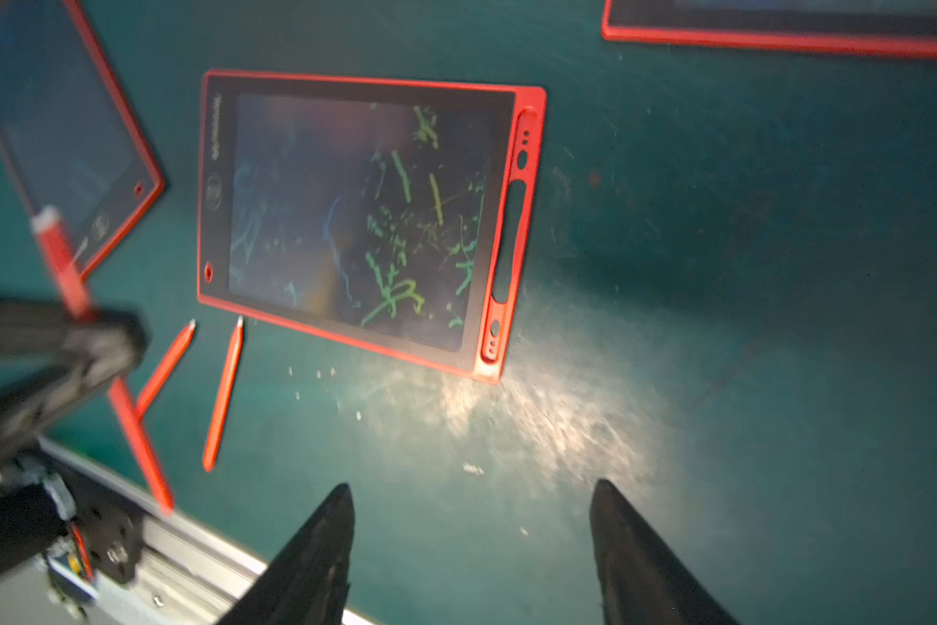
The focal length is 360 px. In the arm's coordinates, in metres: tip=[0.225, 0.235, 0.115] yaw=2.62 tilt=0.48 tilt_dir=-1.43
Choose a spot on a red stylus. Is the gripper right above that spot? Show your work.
Red stylus: at (82, 312)
Going straight down, the gripper lands at: (534, 389)
Gap right in the picture ≈ -0.125 m
Gap up in the picture ≈ 0.046 m
Picture right, in the arm's axes = (cos(yaw), sin(yaw)) = (cos(2.62), sin(2.62)) = (-0.867, 0.498)
Picture up, in the arm's axes = (-sin(yaw), cos(yaw)) = (-0.498, -0.867)
Move = gap right * picture right + gap up * picture up = -0.125 * (-0.867, 0.498) + 0.046 * (-0.498, -0.867) = (0.085, -0.102) m
Goal = tip + move = (0.225, 0.235) + (0.085, -0.102) = (0.310, 0.133) m
Distance to move = sqrt(0.085^2 + (-0.102)^2) = 0.133 m
Lined up (within 0.02 m)? 0.133 >= 0.02, so no
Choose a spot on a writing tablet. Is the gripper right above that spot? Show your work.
Writing tablet: at (362, 243)
Going straight down, the gripper lands at: (534, 389)
Gap right in the picture ≈ -0.104 m
Gap up in the picture ≈ 0.075 m
Picture right, in the arm's axes = (cos(yaw), sin(yaw)) = (cos(2.62), sin(2.62)) = (-0.867, 0.498)
Picture up, in the arm's axes = (-sin(yaw), cos(yaw)) = (-0.498, -0.867)
Move = gap right * picture right + gap up * picture up = -0.104 * (-0.867, 0.498) + 0.075 * (-0.498, -0.867) = (0.053, -0.117) m
Goal = tip + move = (0.225, 0.235) + (0.053, -0.117) = (0.278, 0.118) m
Distance to move = sqrt(0.053^2 + (-0.117)^2) = 0.128 m
Lined up (within 0.02 m)? 0.128 >= 0.02, so no
